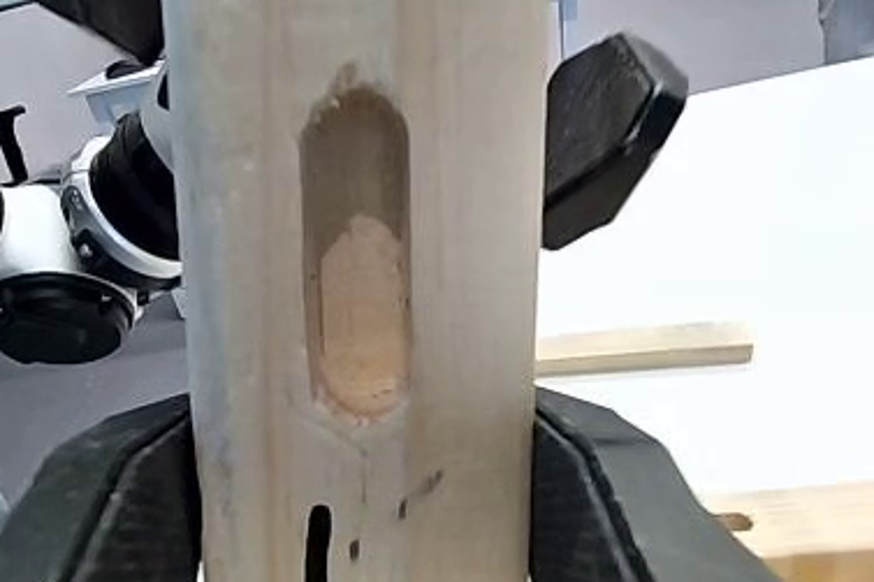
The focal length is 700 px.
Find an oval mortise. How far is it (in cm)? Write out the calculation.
Position in the image: (360, 256)
Edge pixels: (353, 86), (359, 418)
Size in the image = √((359 − 353)² + (418 − 86)²) = 332 px
True size ≈ 3.4 cm
Depth = focal length × true size / size in the image = 700 × 3.4 / 332 = 7.2 cm
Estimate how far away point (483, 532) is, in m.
0.080
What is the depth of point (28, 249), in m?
0.334
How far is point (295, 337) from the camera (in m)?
0.074
